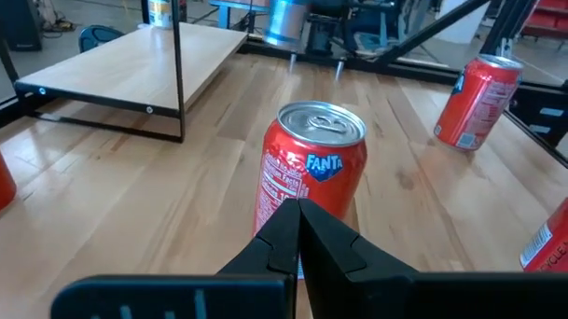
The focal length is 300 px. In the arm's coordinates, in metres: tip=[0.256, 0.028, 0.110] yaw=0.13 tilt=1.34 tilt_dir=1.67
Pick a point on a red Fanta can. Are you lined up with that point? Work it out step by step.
Red Fanta can: pixel (311, 167)
Spot straight below the gripper: below the image
Error right in the image: about 0.014 m
Error up in the image: about 0.056 m
Image right, in the arm's axes = (cos(yaw), sin(yaw)) = (cos(0.13), sin(0.13)) = (0.992, 0.130)
Image up, in the arm's axes = (-sin(yaw), cos(yaw)) = (-0.130, 0.992)
Move = error right * image right + error up * image up = 0.014 * (0.992, 0.130) + 0.056 * (-0.130, 0.992) = (0.007, 0.057) m
Goal = tip + move = (0.256, 0.028) + (0.007, 0.057) = (0.263, 0.085) m
Length of the move = sqrt(0.007^2 + 0.057^2) = 0.057 m
Lined up (within 0.02 m)? 0.057 >= 0.02, so no
